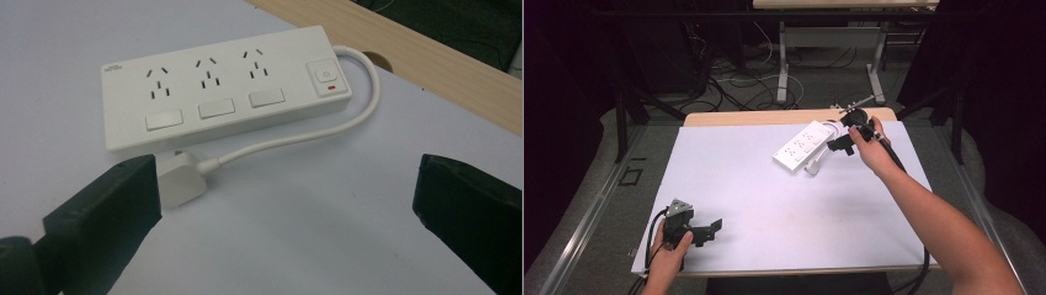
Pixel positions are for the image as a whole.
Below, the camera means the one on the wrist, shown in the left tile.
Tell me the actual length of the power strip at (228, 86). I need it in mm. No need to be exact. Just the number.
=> 210
